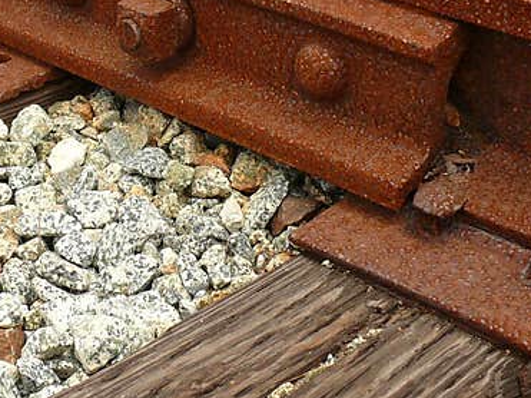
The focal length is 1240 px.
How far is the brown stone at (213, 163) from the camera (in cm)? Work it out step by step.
Opposite edges: (192, 160), (229, 167)
Real span ≈ 7.1 cm
Span in pixels = sqrt((229 - 192)^2 + (167 - 160)^2) = 38 px
Depth = focal length * real span / span in pixels = 1240 * 7.1 / 38 = 231.7 cm
